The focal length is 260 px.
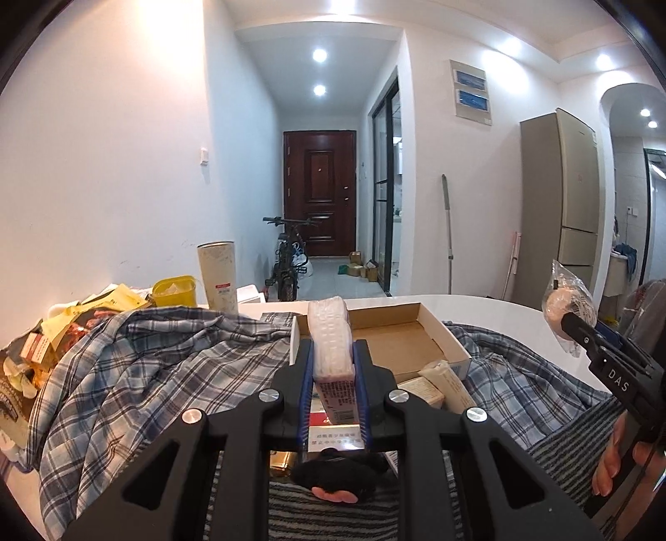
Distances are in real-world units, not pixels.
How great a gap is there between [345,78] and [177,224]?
251.6 centimetres

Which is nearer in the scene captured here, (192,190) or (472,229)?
(192,190)

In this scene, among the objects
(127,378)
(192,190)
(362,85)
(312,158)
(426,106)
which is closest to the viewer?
(127,378)

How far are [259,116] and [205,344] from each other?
262.8cm

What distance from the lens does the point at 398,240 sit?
2659mm

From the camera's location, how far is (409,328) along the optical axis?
451 millimetres

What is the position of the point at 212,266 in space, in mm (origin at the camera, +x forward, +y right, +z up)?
(473, -241, 30)

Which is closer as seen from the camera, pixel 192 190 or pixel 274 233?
pixel 192 190

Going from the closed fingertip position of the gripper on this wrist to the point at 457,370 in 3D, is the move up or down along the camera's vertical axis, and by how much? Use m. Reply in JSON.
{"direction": "down", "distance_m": 0.083}

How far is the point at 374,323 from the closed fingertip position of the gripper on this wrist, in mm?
344

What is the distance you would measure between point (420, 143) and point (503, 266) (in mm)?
1110

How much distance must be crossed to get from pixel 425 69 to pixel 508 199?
112.3 centimetres

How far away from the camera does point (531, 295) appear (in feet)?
4.868

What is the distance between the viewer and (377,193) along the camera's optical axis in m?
2.981

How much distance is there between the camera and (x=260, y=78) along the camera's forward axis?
1993 mm

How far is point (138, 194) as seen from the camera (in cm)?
68.1

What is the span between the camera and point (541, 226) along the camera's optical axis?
133.1 centimetres

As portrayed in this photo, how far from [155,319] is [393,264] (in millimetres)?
2651

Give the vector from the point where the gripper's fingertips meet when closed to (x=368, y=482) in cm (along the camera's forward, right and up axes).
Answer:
(1.6, 2.7, -11.5)

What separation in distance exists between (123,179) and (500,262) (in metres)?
2.252

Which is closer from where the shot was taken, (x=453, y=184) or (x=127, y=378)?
(x=127, y=378)

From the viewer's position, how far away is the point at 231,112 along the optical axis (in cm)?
144.4

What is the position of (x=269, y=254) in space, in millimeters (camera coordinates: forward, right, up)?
(3139, -787, 333)

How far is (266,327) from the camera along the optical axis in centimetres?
46.4

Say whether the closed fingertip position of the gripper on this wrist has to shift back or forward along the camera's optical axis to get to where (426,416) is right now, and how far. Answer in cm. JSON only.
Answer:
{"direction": "back", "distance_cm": 6.8}

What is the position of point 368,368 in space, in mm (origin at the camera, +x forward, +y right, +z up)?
(91, 13, -33)

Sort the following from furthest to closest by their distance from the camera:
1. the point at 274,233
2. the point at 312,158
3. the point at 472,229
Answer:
the point at 312,158 → the point at 274,233 → the point at 472,229
